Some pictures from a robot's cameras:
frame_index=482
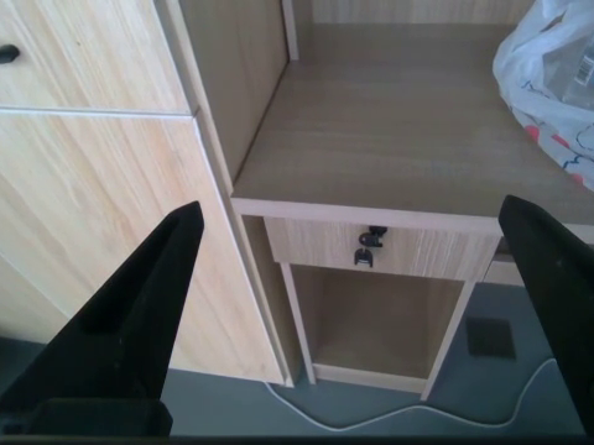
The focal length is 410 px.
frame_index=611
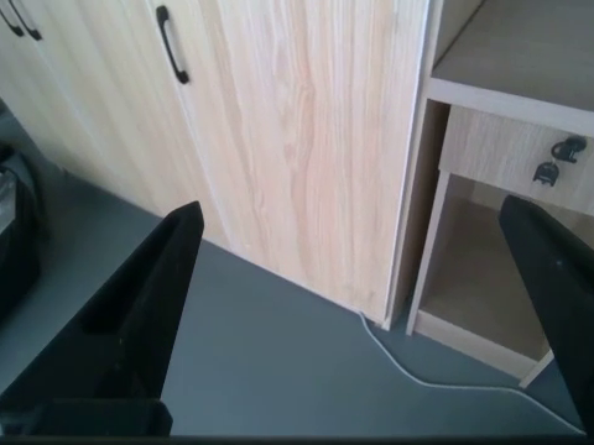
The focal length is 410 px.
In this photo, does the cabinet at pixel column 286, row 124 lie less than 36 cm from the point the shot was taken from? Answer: no
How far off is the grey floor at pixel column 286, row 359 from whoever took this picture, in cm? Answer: 95.3
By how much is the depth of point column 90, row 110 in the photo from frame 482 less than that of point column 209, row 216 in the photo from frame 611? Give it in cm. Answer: 56.7
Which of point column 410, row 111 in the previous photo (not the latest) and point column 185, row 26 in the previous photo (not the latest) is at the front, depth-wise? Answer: point column 185, row 26 in the previous photo (not the latest)
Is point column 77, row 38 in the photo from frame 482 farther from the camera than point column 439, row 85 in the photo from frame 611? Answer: no
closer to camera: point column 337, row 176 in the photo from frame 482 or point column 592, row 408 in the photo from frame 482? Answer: point column 592, row 408 in the photo from frame 482
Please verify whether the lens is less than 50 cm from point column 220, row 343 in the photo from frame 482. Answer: no
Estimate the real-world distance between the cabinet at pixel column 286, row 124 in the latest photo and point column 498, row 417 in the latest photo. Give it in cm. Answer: 74.7
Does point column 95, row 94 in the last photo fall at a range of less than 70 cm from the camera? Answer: no
